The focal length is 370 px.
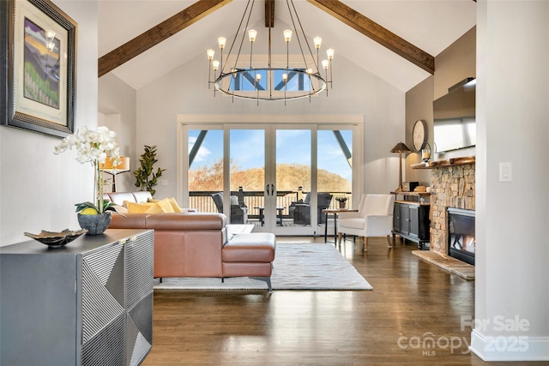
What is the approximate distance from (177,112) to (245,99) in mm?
1404

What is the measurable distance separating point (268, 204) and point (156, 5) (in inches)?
160

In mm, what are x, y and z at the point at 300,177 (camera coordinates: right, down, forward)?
(531, -105, 7605)

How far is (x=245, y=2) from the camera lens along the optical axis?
20.6 feet

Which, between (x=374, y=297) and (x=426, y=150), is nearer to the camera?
(x=374, y=297)

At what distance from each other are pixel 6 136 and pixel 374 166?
6.75 metres

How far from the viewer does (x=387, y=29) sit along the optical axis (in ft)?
19.4

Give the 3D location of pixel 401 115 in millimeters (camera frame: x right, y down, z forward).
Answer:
(2550, -1366, 7547)

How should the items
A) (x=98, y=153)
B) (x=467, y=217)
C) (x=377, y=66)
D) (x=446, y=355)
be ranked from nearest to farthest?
(x=98, y=153) < (x=446, y=355) < (x=467, y=217) < (x=377, y=66)

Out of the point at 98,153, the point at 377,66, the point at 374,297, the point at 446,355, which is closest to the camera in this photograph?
the point at 98,153

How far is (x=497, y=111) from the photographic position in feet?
7.32

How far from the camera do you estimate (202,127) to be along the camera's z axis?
7.61m

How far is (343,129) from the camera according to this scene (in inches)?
300

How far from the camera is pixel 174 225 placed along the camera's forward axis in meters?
3.54

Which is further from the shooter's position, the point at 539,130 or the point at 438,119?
the point at 438,119

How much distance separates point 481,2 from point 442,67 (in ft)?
12.3

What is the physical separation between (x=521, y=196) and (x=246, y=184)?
572 centimetres

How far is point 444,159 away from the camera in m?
5.29

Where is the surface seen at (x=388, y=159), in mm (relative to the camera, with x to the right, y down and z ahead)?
(2300, -486, 7578)

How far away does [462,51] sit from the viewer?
16.7 feet

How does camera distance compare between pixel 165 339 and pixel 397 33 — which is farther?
pixel 397 33

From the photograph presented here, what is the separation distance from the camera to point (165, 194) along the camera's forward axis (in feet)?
24.8

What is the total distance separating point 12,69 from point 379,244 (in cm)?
588
